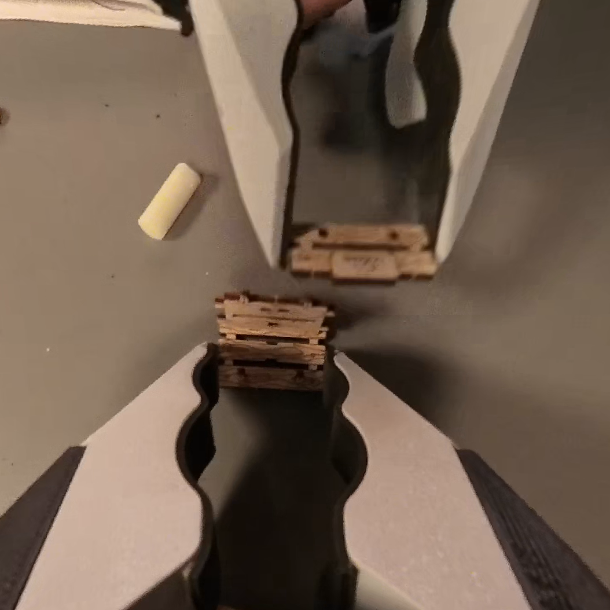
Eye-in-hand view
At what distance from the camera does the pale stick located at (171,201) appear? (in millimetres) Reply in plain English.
Roughly 167 millimeters from the viewpoint.

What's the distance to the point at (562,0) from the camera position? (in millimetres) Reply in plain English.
Close to 255 millimeters.

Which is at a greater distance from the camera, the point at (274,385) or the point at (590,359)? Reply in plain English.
The point at (590,359) lies farther out.

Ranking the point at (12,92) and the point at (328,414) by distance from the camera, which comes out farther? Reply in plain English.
The farther one is the point at (12,92).

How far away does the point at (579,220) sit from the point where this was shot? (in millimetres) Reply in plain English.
The depth is 198 millimeters.

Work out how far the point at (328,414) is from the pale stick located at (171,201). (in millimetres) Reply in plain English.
The distance is about 89 millimeters.

